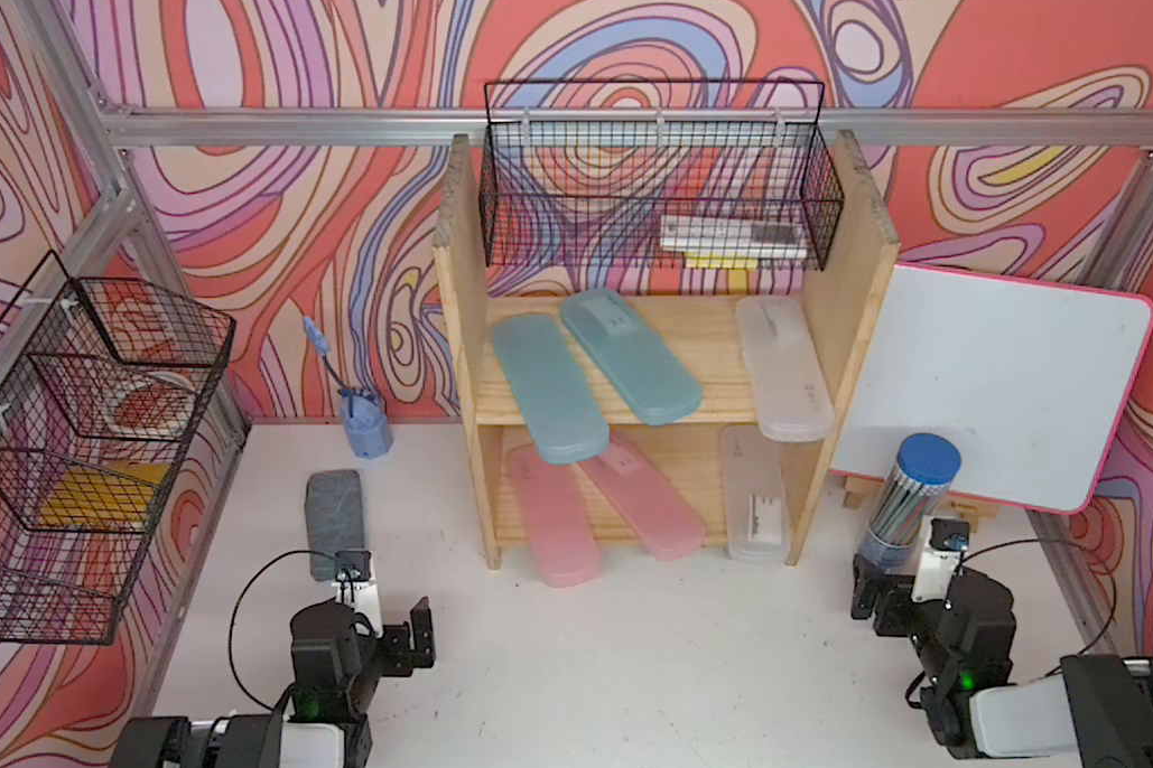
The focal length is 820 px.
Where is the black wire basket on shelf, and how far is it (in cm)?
(660, 172), 98.2 cm
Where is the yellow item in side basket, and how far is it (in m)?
(119, 494), 0.726 m
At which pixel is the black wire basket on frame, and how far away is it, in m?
(24, 513), 0.751 m
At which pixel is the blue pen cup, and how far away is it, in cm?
(370, 432), 114.4 cm
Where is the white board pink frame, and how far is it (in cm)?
(1029, 380), 103.9 cm
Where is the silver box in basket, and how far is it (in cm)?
(701, 233), 82.4 cm
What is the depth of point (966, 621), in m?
0.758
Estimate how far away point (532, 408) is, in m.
0.858
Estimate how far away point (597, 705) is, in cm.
95.1
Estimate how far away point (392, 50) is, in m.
0.876
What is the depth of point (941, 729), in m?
0.747
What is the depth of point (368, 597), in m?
0.844
